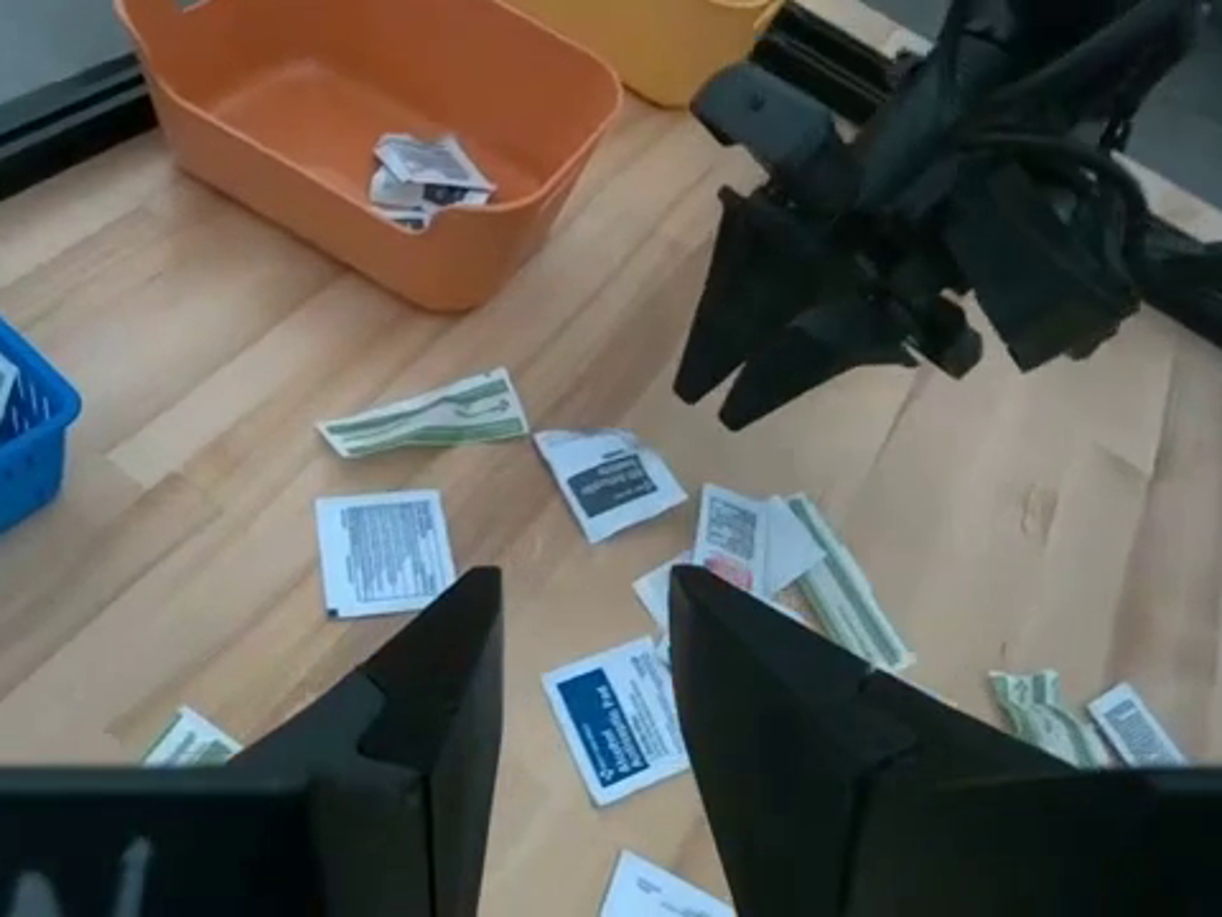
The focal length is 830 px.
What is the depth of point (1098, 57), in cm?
24.4
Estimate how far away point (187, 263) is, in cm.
36.8
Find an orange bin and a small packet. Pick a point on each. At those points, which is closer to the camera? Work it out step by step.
Orange bin: pixel (286, 77), depth: about 44.3 cm
Small packet: pixel (619, 487), depth: about 35.4 cm
Depths: 35.4 < 44.3
Closer: small packet
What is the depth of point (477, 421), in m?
0.355
